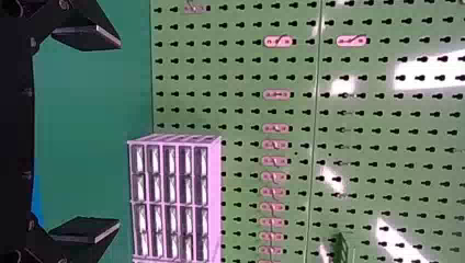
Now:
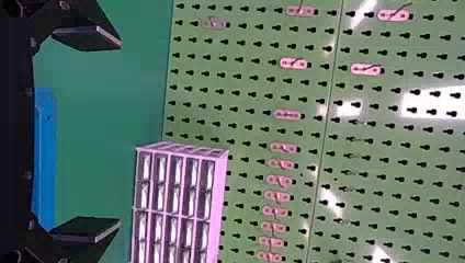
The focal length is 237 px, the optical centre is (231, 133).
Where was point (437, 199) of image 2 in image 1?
[430, 165]
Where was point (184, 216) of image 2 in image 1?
[182, 204]
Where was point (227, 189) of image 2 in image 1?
[223, 174]
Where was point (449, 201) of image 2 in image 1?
[442, 164]
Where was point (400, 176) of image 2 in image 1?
[393, 146]
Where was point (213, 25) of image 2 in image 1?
[193, 10]
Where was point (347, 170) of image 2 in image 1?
[340, 144]
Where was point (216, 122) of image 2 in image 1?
[206, 108]
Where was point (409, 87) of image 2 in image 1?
[396, 55]
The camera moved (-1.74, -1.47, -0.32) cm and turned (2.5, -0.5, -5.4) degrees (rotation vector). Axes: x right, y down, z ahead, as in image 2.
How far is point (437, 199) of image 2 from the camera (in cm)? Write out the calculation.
In image 1: (430, 165)
Lens distortion: small
With the camera's turn undone = (430, 165) rotated by (-2.5, 0.5, 5.4) degrees = (431, 195)
Parallax in x = 431 − 437 = -6 px, too small to triangulate
Depth by eye ≈ 67.3 cm
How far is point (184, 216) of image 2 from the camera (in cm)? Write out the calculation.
In image 1: (182, 204)
Lens distortion: small
With the camera's turn undone = (182, 204) rotated by (-2.5, 0.5, 5.4) degrees = (176, 210)
Parallax in x = 176 − 184 = -8 px, too small to triangulate
Depth by eye ≈ 60.2 cm
